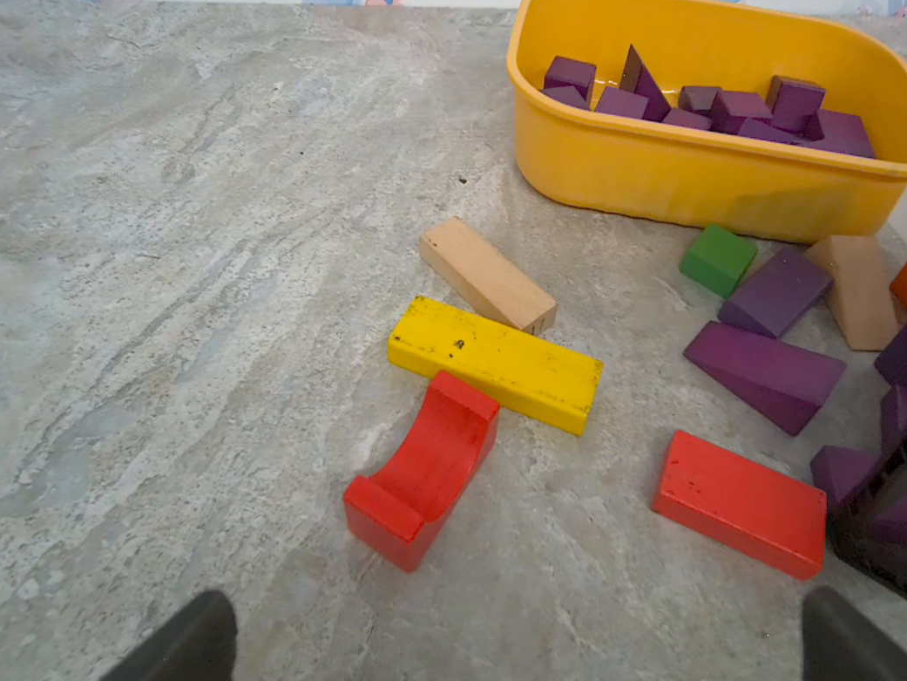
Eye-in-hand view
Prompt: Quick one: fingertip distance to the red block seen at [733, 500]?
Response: 15.1 centimetres.

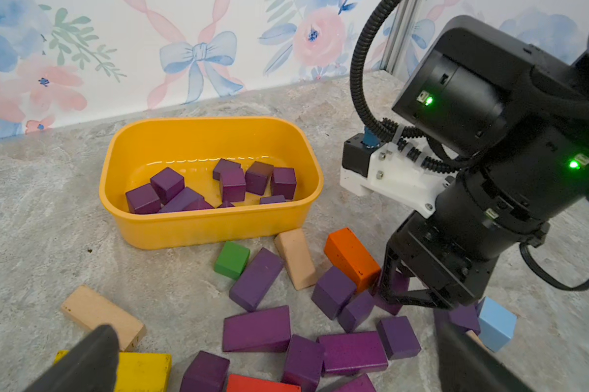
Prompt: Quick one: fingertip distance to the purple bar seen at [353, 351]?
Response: 24.4 centimetres.

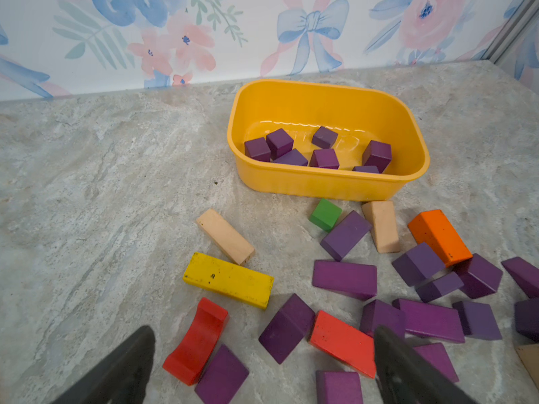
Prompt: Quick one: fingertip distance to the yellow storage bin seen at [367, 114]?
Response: 35.6 centimetres.

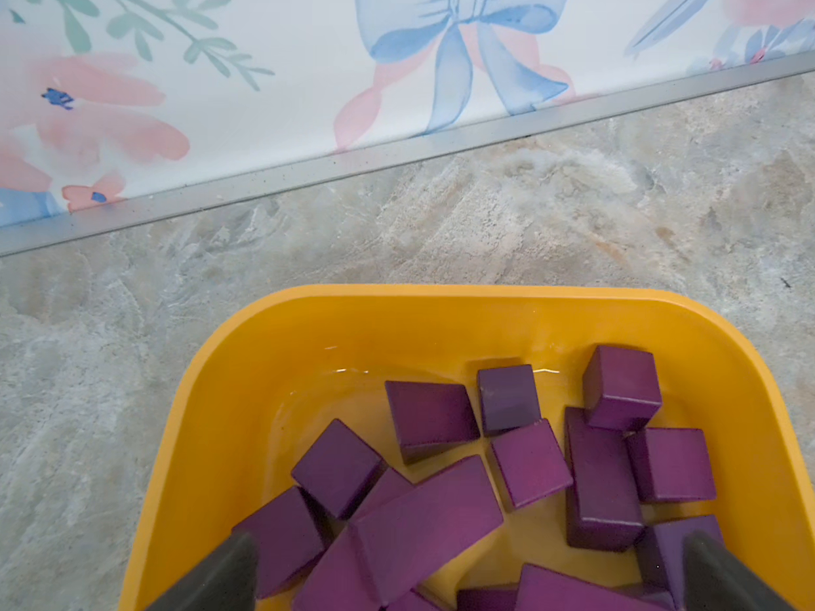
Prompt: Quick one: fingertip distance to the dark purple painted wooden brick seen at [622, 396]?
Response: 13.6 centimetres.

